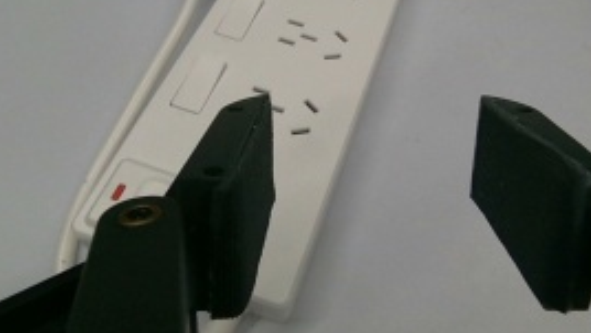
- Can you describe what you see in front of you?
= A white power strip with sockets and switches lies at a slant, with a white cord running along its left side. My two black gripper fingers are open in the foreground, and the left one covers part of the strip.
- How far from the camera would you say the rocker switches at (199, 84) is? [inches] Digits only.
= 8.4
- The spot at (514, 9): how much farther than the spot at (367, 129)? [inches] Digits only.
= 1.6
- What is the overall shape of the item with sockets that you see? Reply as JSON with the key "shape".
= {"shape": "long rectangle"}
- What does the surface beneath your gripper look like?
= It is a plain, pale grey surface.
